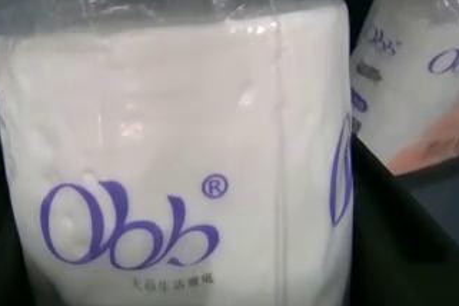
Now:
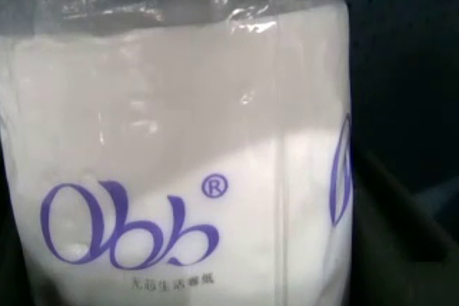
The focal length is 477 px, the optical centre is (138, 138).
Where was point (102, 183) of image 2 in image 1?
moved
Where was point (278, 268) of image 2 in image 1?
moved
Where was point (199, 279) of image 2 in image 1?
moved
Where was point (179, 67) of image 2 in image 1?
moved
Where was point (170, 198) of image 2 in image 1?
moved
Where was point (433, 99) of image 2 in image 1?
out of view
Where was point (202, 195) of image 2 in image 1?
moved
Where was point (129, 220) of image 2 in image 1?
moved
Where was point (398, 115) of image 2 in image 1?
hidden
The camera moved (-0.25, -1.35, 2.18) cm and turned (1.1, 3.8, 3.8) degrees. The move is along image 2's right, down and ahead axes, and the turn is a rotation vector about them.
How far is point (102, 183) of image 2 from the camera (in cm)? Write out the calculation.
Same point in image 1: it moved, so can't triangulate
Depth by eye ≈ 7.8 cm
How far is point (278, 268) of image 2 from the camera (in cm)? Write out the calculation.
Same point in image 1: it moved, so can't triangulate
Depth by eye ≈ 8.3 cm
